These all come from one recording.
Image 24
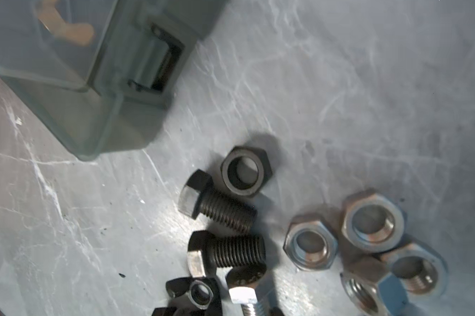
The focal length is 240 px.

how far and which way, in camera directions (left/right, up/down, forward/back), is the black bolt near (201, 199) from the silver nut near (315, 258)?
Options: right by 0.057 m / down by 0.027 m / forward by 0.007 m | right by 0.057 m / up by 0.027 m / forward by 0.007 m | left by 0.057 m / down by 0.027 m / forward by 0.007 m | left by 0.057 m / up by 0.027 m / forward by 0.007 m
left by 0.057 m / up by 0.027 m / forward by 0.007 m
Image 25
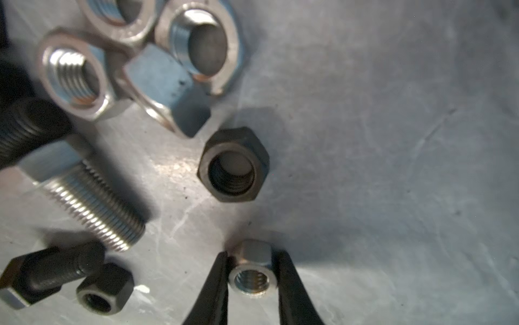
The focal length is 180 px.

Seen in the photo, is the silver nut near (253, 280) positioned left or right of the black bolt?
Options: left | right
right
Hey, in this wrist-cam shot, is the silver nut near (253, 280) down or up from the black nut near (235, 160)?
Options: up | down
down
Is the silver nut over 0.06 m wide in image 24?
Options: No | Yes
No
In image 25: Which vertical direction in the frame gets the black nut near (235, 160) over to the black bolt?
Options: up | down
down
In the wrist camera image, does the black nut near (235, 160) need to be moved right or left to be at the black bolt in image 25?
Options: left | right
left
